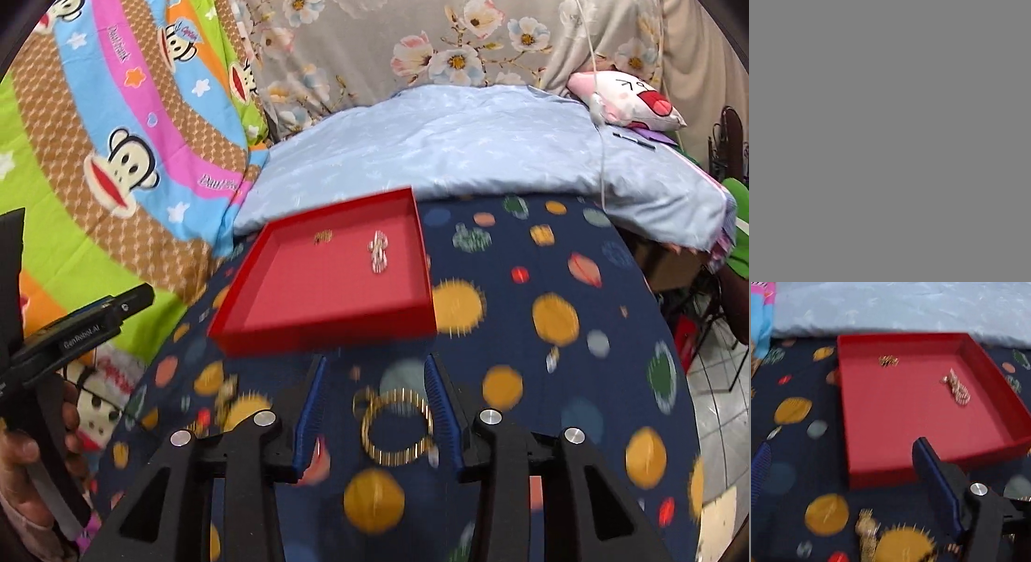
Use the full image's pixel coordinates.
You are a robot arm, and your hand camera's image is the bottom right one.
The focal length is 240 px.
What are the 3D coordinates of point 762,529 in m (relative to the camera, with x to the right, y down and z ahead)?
(-0.123, 0.118, 0.209)

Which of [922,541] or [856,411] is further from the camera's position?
[856,411]

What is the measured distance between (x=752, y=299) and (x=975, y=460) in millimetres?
469

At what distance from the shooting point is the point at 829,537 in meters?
0.221

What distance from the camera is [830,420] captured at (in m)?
0.315

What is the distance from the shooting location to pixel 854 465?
27.4cm

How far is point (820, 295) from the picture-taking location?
47.4 centimetres

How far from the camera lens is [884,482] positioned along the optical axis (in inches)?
9.81

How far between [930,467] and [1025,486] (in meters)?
0.253

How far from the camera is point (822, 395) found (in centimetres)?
34.1

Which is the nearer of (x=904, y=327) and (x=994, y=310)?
(x=904, y=327)

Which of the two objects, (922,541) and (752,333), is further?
(752,333)

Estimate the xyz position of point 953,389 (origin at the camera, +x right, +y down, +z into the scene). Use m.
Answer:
(0.099, -0.048, 0.373)

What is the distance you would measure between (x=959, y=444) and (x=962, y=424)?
0.035 meters

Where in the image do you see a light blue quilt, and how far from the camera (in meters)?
(899, 286), 0.558 meters

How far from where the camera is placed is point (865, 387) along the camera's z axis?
1.183ft

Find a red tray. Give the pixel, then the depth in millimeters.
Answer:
(879,473), 232 millimeters

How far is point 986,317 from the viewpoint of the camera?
0.508m

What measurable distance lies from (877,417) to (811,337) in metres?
0.235
